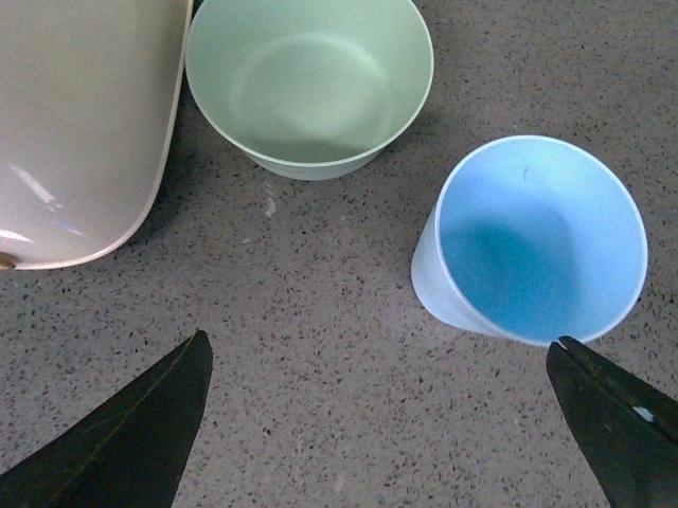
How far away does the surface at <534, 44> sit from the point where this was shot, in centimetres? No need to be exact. Looks like 27 cm.
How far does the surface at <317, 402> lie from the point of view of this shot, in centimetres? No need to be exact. Depth: 21 cm.
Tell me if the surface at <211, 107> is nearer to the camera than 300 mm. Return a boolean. True
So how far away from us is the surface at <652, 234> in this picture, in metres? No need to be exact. Roughly 0.25 m from the viewpoint.
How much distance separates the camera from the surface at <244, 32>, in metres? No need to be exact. Roughly 0.23 m.
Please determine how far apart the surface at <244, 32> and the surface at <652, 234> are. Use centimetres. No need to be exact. Around 26 cm, point to point.
